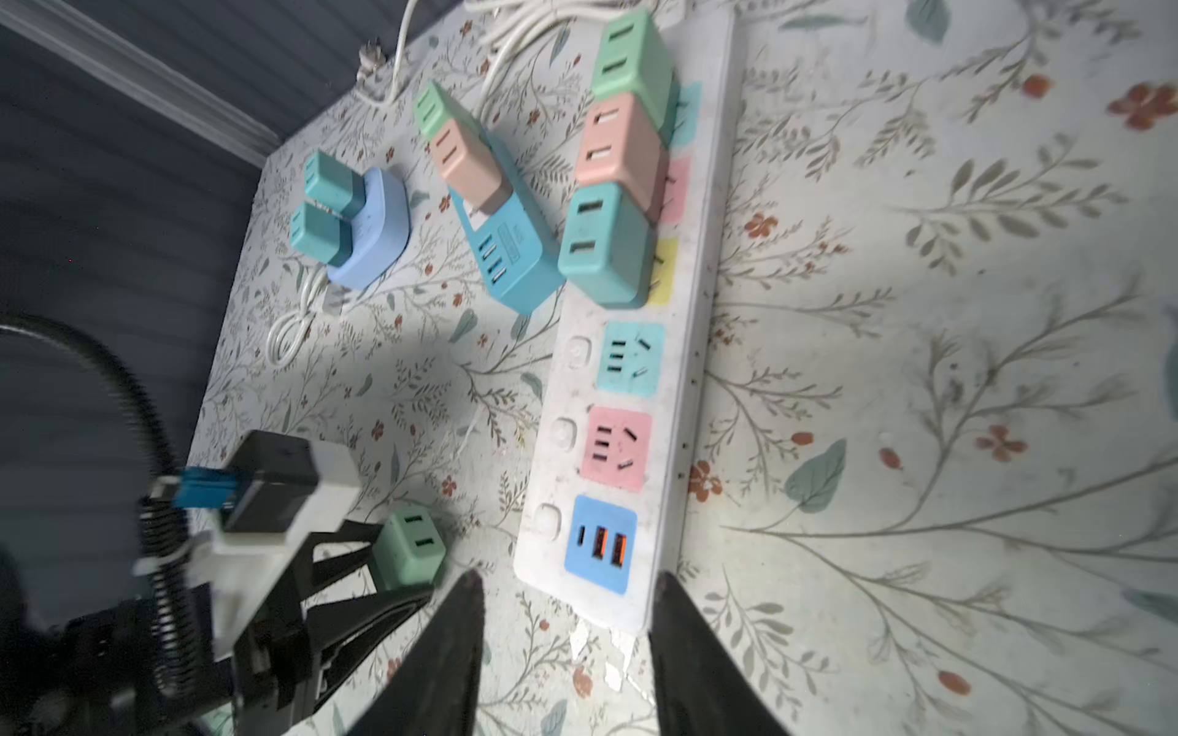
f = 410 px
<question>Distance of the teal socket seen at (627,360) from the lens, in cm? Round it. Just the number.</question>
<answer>21</answer>
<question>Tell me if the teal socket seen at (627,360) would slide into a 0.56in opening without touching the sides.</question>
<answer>No.</answer>
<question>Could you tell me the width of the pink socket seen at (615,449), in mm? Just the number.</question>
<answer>33</answer>
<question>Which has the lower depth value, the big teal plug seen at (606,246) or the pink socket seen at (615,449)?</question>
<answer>big teal plug</answer>
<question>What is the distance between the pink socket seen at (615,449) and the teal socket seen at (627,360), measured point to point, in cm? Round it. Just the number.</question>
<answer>4</answer>
